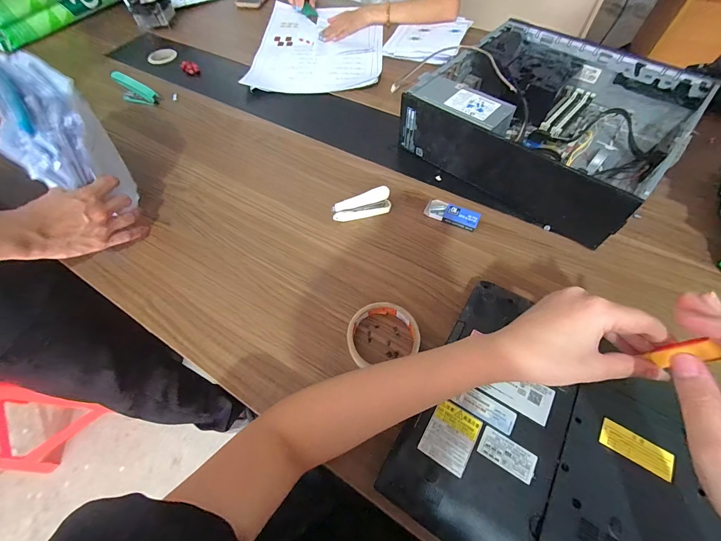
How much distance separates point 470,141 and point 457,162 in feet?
0.146

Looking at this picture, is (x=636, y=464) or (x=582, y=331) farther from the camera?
(x=636, y=464)

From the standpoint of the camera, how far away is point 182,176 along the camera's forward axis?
0.553 m

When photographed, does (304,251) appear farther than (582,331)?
Yes

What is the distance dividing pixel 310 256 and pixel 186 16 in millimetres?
949

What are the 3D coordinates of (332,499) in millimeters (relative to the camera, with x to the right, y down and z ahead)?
(-41, 327, 442)

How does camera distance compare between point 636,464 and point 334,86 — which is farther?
point 334,86

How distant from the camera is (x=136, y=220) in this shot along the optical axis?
0.472m

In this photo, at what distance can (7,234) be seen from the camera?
33.9 cm

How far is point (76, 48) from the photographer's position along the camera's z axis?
0.914m

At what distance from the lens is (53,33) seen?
34.42 inches

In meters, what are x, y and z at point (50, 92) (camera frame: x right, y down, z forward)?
(-0.407, -0.233, 0.403)

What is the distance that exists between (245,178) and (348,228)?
22.0 cm

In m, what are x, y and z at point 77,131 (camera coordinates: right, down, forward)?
(-0.350, -0.173, 0.380)

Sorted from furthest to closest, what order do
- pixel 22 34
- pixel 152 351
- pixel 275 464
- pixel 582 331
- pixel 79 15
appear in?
pixel 79 15, pixel 22 34, pixel 152 351, pixel 275 464, pixel 582 331

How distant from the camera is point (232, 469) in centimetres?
23.8

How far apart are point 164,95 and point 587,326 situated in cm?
86.9

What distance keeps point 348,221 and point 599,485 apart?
0.414m

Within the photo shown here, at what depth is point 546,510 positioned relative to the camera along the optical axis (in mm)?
270

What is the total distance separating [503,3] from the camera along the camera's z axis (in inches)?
57.36

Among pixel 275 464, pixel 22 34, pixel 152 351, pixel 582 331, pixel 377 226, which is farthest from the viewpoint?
pixel 22 34

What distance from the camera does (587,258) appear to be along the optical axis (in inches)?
17.75

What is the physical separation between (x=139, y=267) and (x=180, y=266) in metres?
0.065
